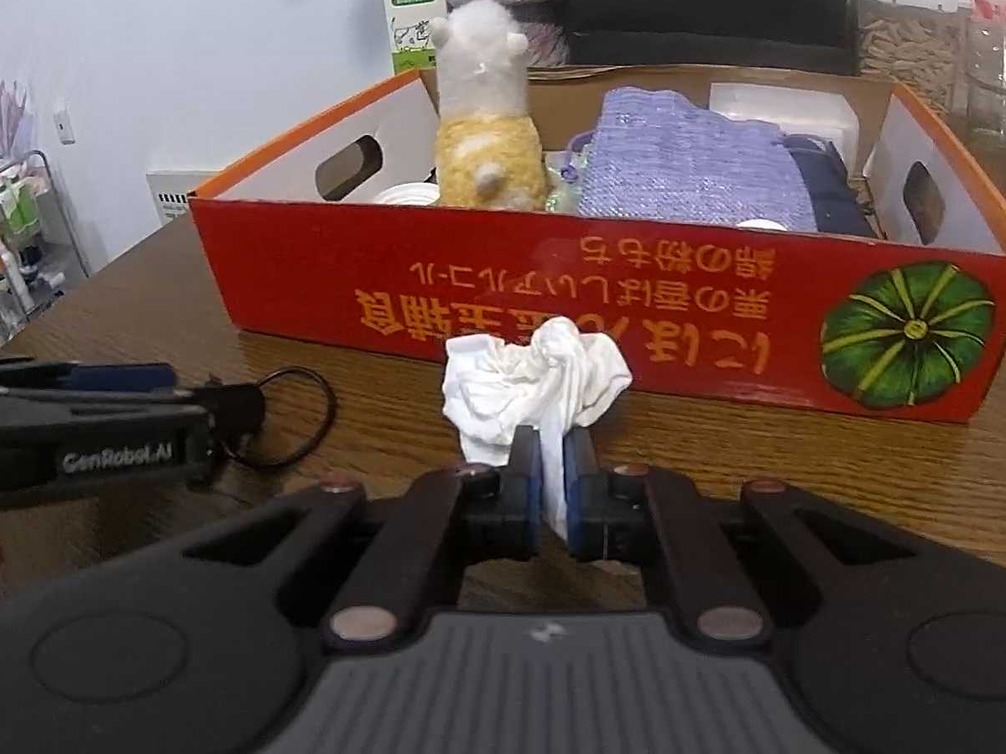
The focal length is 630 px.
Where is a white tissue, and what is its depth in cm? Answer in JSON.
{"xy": [560, 382], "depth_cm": 14.8}
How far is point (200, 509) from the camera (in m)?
0.186
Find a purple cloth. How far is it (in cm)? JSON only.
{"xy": [667, 158], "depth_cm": 26.1}
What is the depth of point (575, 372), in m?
0.148
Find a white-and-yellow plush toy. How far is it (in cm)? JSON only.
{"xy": [490, 158], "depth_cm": 29.0}
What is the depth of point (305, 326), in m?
0.260
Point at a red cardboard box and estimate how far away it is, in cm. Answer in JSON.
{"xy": [900, 325], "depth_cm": 17.4}
